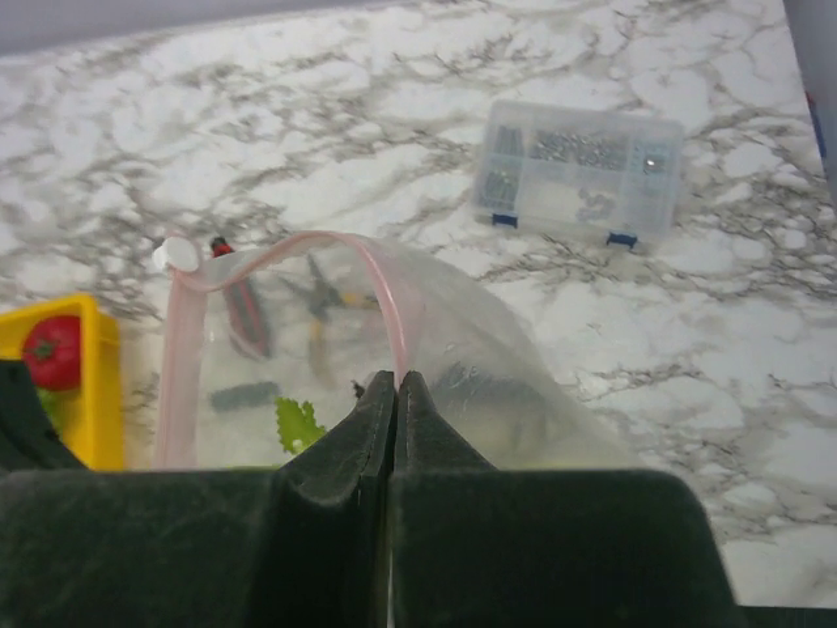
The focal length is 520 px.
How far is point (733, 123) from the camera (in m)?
0.559
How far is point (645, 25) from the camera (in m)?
0.607
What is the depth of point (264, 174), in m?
0.630
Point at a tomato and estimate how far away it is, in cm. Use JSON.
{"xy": [54, 340], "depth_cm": 53.8}
